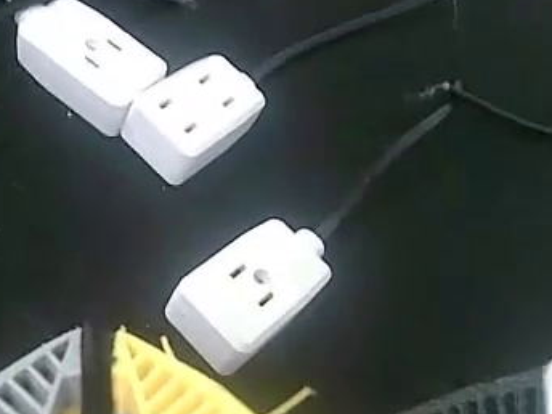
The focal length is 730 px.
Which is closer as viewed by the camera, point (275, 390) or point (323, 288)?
point (275, 390)

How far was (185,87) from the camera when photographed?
0.26 metres

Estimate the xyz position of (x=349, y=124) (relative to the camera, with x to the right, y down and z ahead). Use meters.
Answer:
(0.028, -0.033, 0.300)

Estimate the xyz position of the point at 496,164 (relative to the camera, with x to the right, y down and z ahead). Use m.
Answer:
(0.088, -0.017, 0.316)

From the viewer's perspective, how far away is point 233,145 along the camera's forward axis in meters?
0.27

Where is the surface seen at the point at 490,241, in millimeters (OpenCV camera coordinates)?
(80, 13, 291)

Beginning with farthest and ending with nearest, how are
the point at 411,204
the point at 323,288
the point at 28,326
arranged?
the point at 411,204 → the point at 323,288 → the point at 28,326

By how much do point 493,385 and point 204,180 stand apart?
148mm

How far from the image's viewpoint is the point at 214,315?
211 millimetres

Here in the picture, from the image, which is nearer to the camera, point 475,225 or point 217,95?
point 217,95

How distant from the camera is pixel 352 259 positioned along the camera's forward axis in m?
0.26

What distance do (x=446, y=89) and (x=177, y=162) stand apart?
0.14 meters

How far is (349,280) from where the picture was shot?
25.9 cm

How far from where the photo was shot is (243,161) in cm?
27.2

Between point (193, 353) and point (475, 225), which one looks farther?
point (475, 225)

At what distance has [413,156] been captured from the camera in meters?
0.30

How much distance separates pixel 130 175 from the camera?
0.25 meters

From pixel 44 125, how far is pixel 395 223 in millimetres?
133

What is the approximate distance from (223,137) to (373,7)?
128 mm

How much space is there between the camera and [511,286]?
11.11 inches

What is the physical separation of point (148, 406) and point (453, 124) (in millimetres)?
247

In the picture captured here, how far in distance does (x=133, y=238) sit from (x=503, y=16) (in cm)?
22.5

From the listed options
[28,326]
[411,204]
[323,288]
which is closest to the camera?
[28,326]
